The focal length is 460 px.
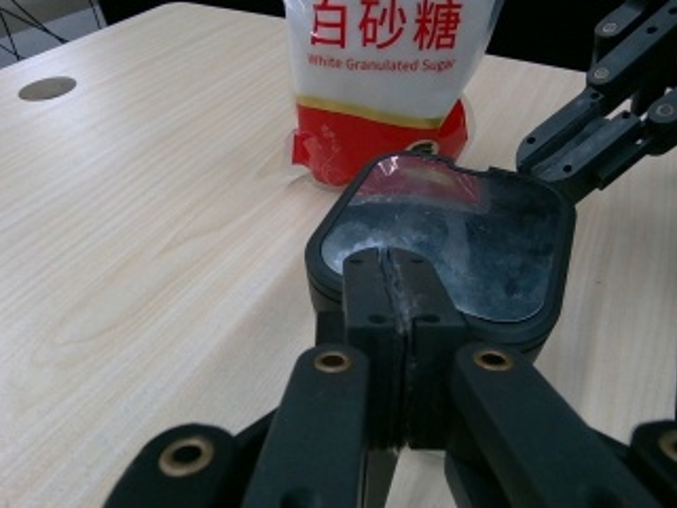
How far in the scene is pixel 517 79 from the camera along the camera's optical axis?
413 millimetres

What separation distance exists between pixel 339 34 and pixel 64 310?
0.649 ft

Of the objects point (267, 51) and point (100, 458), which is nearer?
point (100, 458)

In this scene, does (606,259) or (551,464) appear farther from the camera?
(606,259)

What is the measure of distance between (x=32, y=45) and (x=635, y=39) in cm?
214.0

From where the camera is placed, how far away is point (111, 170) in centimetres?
33.0

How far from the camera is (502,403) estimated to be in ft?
0.197

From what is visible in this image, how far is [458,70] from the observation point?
9.22 inches

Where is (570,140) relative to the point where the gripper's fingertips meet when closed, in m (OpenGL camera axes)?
(0.084, 0.054, -0.074)

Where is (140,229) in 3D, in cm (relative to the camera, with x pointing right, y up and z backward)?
(-12.1, 1.5, -28.3)

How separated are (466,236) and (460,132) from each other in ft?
0.538

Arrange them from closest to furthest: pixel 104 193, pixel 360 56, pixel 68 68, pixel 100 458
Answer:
1. pixel 100 458
2. pixel 360 56
3. pixel 104 193
4. pixel 68 68

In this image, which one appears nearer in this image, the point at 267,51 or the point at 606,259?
the point at 606,259

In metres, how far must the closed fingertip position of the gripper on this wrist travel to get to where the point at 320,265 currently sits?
0.017

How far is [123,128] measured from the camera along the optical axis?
0.372m

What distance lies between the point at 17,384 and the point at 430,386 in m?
0.213

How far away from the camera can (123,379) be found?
0.688ft

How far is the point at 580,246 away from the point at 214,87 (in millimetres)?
331

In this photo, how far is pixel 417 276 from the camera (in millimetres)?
95

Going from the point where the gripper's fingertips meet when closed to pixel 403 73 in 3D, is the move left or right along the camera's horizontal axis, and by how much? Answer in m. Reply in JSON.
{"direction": "right", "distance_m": 0.021}

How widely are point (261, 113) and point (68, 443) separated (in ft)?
0.908

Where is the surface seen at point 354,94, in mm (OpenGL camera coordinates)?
(8, 84, -240)

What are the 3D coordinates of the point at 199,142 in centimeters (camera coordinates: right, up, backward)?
(-10.5, 8.5, -35.2)

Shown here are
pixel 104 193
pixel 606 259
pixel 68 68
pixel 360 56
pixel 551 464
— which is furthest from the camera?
pixel 68 68

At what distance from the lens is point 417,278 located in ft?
0.309

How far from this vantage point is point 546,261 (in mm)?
111

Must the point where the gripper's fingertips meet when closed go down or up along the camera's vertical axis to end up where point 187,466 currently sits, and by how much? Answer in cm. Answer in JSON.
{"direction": "down", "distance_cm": 1.8}
